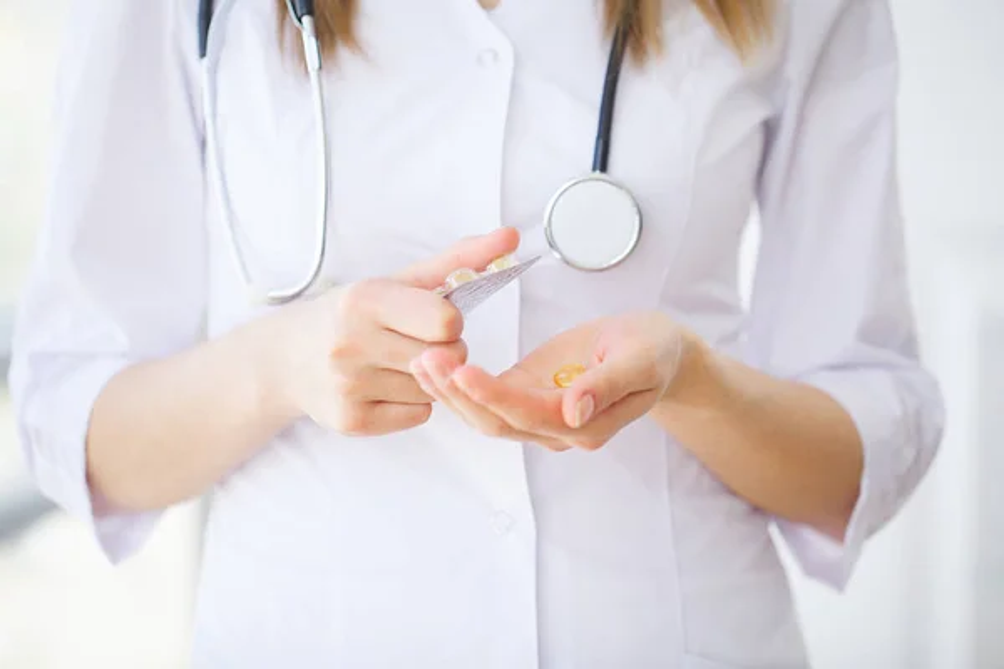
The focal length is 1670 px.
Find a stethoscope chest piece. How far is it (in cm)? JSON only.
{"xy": [593, 223], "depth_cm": 83.0}
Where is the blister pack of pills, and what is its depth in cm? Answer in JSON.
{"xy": [482, 281], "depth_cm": 70.2}
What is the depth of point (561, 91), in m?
0.858
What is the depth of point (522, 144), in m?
0.850
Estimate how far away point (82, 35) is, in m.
0.849
